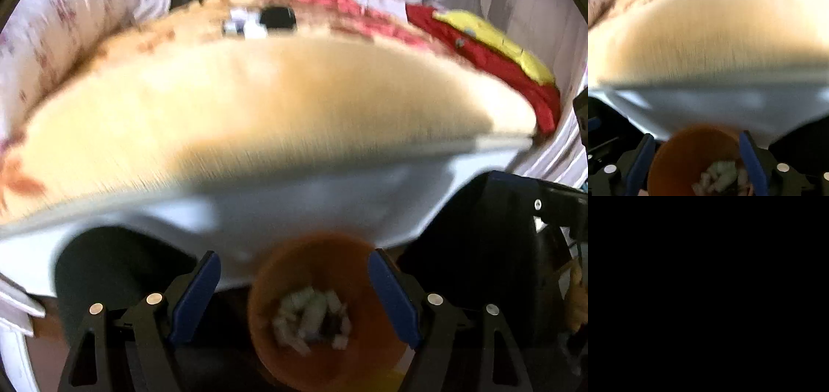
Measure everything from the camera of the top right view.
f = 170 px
- Compute the depth of point (652, 127) in camera coordinates. Use mm.
- 522 mm
- How far into the scene is point (713, 111), counting from the camera, in mm?
- 308 mm
- Nearer to camera: point (635, 32), or point (676, 124)?
- point (635, 32)
- Estimate the true distance between point (713, 111) and point (651, 127). Use mm.
- 287 mm
- What is the depth value of point (710, 57), in mm?
- 154 mm
- distance from camera to point (651, 176), in mm?
- 337 mm
